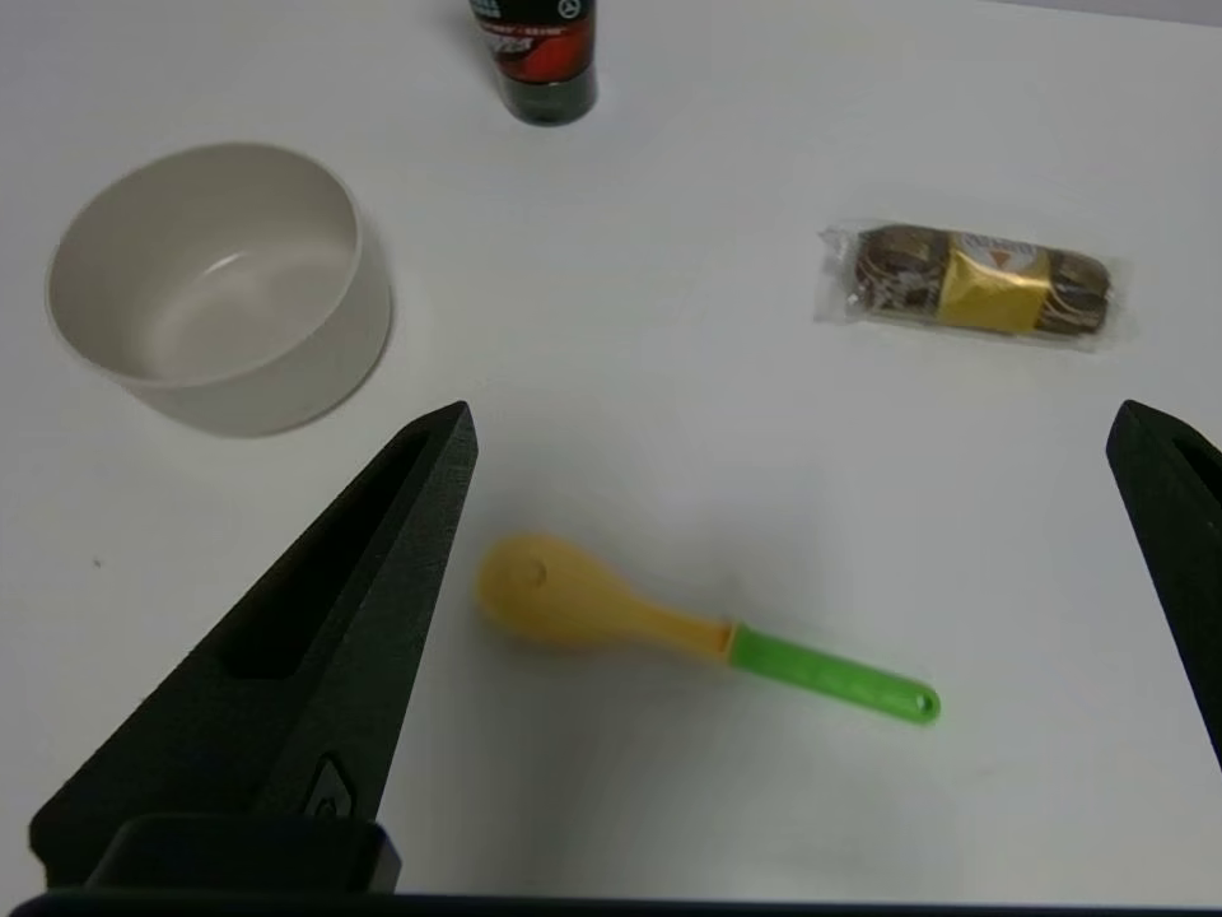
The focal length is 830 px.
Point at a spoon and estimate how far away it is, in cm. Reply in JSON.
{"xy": [686, 631], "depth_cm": 30.0}
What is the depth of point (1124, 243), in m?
0.396
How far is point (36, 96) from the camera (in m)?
0.392
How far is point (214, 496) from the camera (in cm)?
32.1
